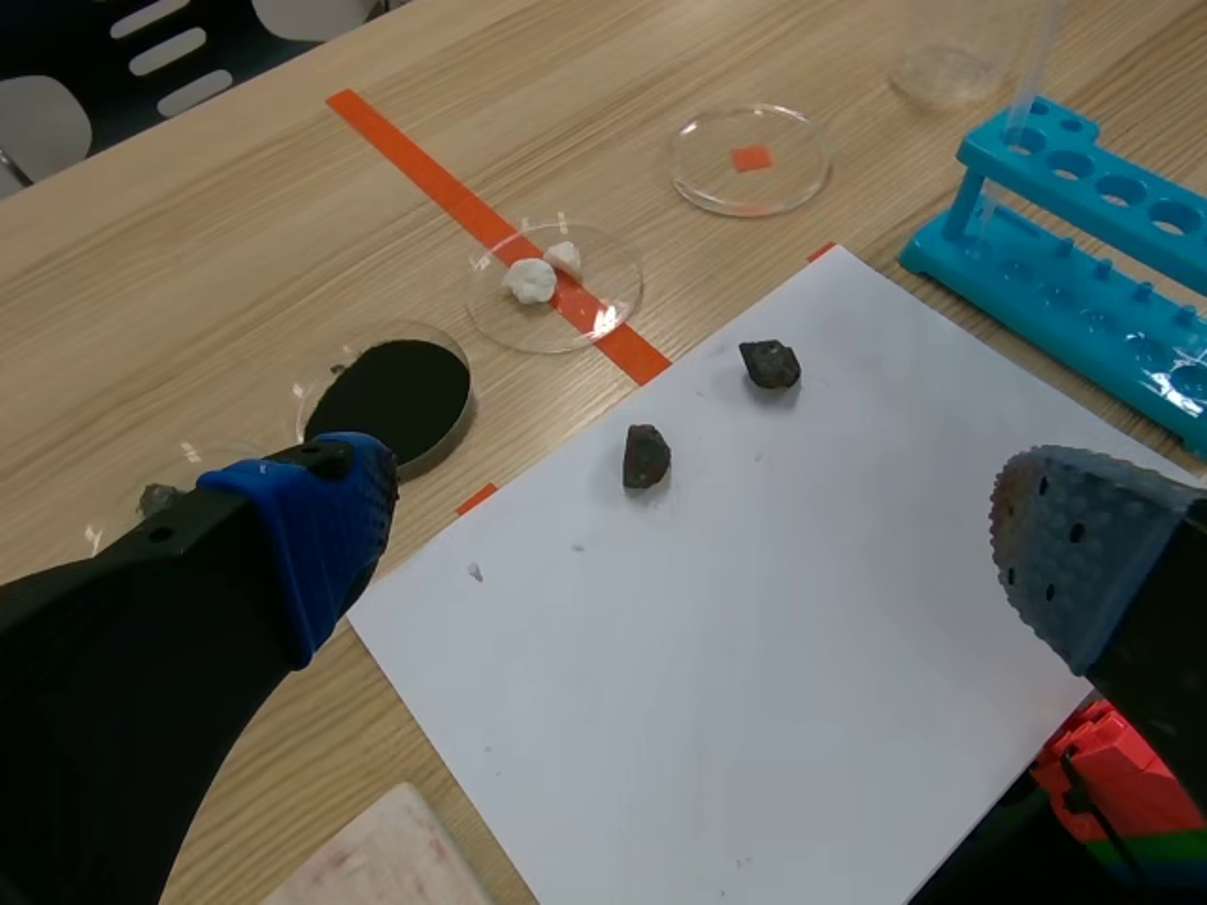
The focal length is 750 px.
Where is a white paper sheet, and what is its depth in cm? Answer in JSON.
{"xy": [757, 683], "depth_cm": 27.2}
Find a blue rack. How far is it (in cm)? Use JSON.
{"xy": [1134, 340], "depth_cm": 32.3}
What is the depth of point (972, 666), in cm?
26.9
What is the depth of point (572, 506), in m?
0.315
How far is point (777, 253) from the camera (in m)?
0.382
